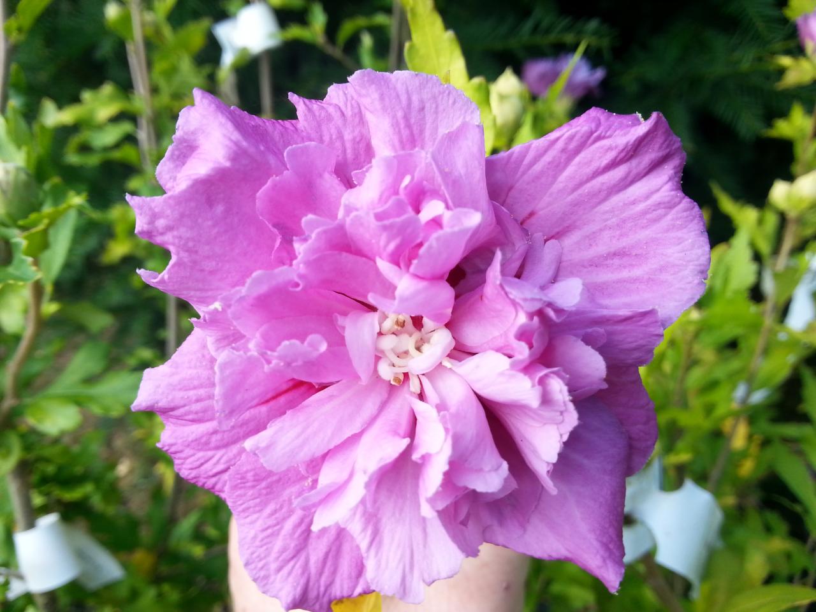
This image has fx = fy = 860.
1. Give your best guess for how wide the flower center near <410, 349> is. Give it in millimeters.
15 millimeters
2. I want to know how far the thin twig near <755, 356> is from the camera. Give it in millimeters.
293 millimeters
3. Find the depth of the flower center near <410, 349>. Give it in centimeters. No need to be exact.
17 centimeters
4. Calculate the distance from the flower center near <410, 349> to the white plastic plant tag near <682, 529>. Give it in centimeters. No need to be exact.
11 centimeters
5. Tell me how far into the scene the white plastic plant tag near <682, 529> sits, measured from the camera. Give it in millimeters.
235 millimeters
